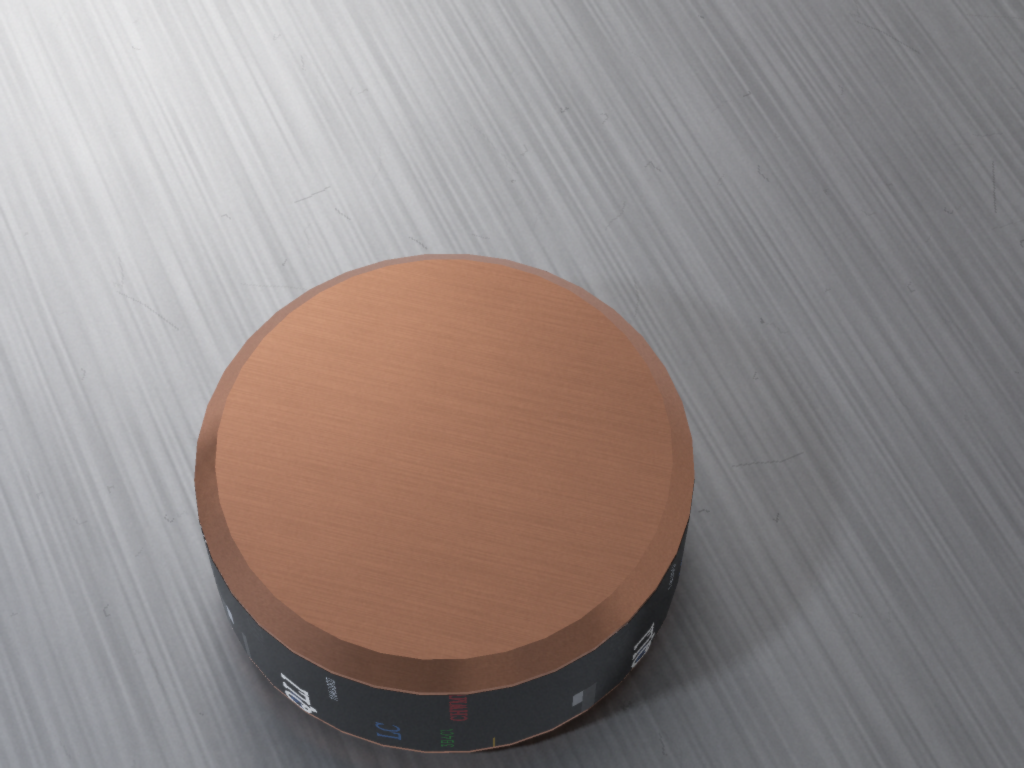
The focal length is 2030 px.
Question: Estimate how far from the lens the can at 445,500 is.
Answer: Its depth is about 33.6 cm.

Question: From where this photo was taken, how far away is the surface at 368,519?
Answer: 33.5 cm from the camera.

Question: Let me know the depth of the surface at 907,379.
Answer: It's about 39.0 cm away.

